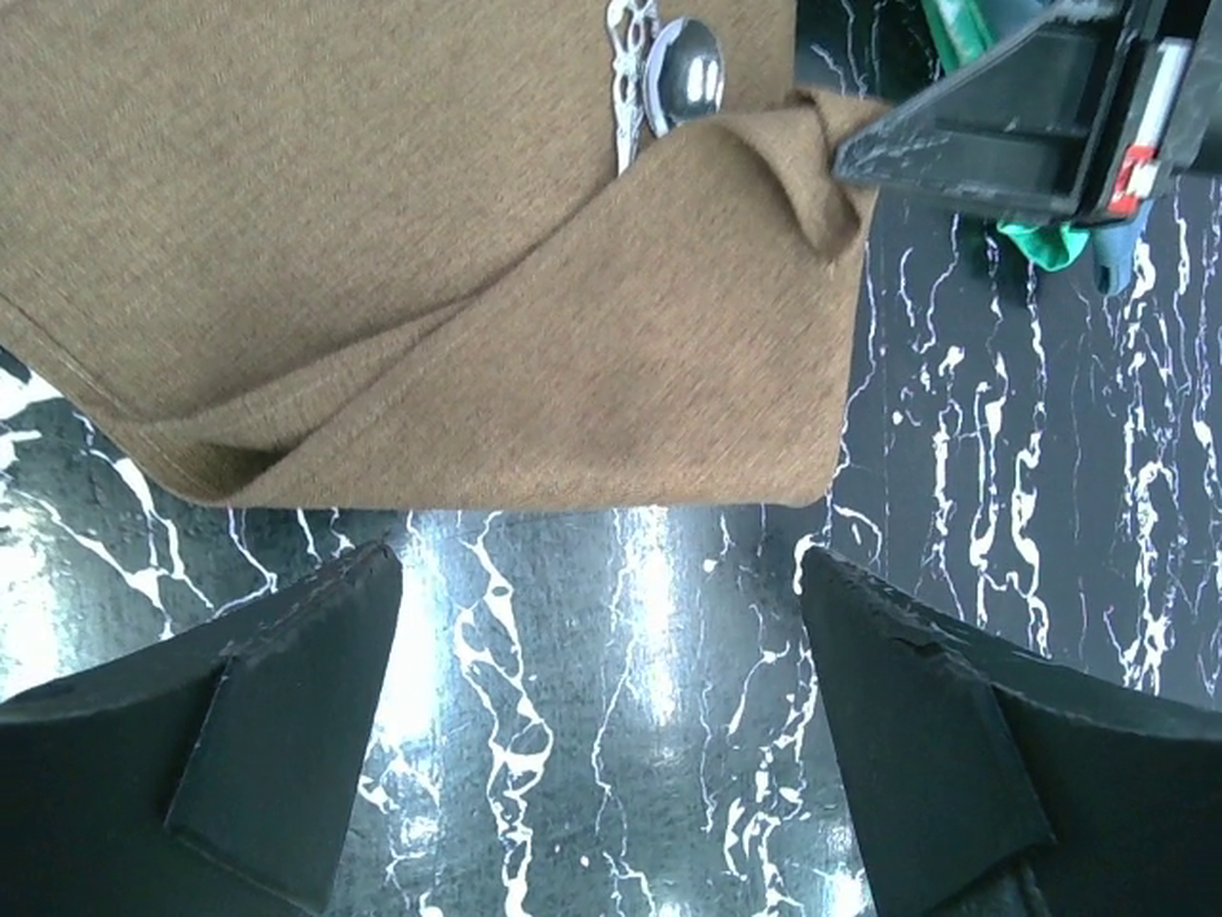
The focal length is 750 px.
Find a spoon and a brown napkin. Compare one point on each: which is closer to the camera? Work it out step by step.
Spoon: pixel (684, 67), depth ≈ 29.5 cm
Brown napkin: pixel (329, 249), depth ≈ 24.8 cm
Comparison: 24.8 < 29.5
Answer: brown napkin
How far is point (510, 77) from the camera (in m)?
0.278
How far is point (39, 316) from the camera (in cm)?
21.0
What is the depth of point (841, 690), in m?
0.114
